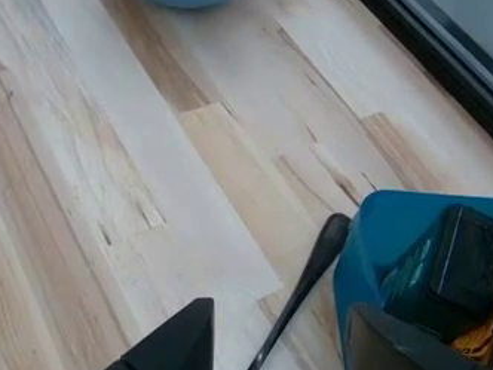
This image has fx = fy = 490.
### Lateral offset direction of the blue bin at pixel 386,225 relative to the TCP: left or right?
right

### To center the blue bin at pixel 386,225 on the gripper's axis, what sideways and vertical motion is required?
7.3 centimetres right / 3.2 centimetres down

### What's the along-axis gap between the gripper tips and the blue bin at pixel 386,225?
16.1 centimetres

